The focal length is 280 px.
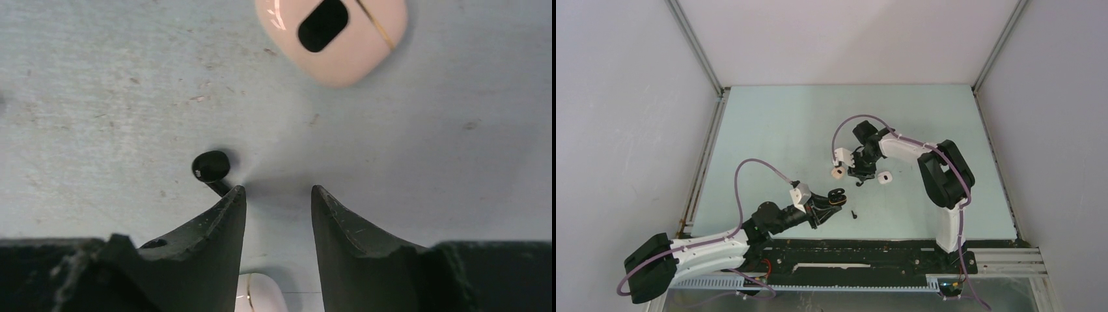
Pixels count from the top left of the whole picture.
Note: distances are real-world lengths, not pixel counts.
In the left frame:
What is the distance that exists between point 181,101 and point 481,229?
184 mm

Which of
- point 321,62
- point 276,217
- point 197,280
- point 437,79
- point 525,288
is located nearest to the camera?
point 525,288

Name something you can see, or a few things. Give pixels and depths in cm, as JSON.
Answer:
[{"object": "pale pink closed case", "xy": [332, 32], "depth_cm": 9.7}]

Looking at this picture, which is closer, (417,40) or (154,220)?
(417,40)

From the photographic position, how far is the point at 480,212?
0.160 m

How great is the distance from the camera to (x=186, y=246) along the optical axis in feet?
0.232

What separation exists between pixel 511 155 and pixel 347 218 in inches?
4.42

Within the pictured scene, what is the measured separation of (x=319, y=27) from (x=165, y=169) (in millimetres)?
102

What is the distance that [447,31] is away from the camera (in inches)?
4.69

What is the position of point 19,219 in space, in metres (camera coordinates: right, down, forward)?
(-0.148, 0.036, 0.159)

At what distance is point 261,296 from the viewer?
0.529 ft

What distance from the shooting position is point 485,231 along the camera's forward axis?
16.6 cm

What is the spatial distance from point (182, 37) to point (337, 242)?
0.102 metres

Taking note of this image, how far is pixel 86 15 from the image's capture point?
0.115m

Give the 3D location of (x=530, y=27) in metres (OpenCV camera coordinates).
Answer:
(0.108, -0.055, 0.119)

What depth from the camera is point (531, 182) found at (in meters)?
0.152

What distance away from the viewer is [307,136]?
139 millimetres

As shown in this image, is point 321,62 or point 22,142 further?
point 22,142
